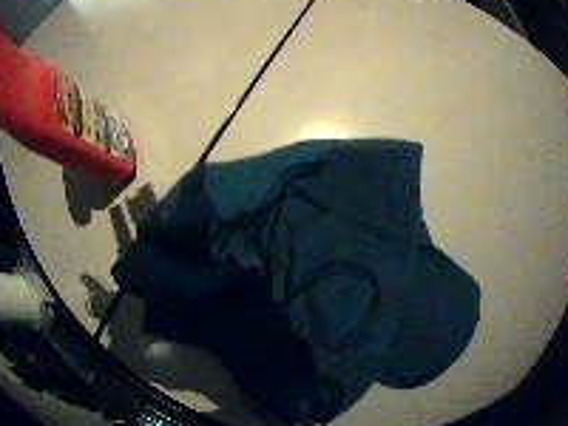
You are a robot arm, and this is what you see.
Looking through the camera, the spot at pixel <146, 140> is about 21.4 cm away.
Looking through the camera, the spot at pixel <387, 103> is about 22.2 cm away.
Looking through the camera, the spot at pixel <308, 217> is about 16.1 cm away.
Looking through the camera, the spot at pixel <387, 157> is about 15.1 cm away.
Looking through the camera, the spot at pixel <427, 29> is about 22.4 cm away.
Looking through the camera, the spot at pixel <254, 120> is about 21.9 cm away.
